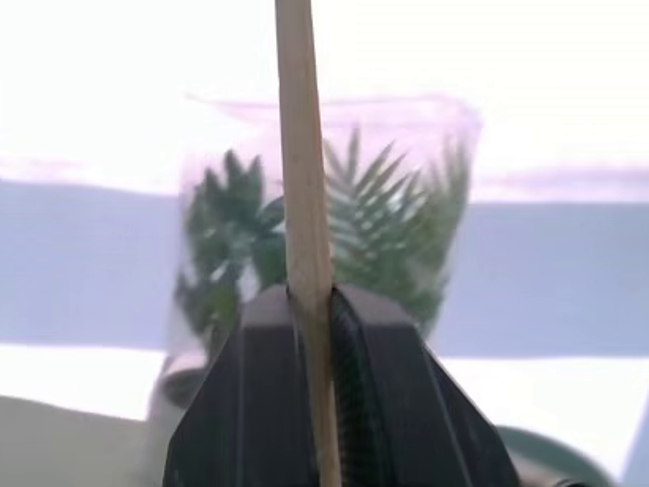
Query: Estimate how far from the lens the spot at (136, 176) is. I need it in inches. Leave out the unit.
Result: 27.6
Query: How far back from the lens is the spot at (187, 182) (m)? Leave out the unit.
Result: 0.489
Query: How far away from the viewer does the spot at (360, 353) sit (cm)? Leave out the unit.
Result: 7.4
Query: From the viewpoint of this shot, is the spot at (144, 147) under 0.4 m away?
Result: No.
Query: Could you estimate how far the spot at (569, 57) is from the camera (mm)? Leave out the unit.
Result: 702
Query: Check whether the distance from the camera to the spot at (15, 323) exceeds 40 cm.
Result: Yes.
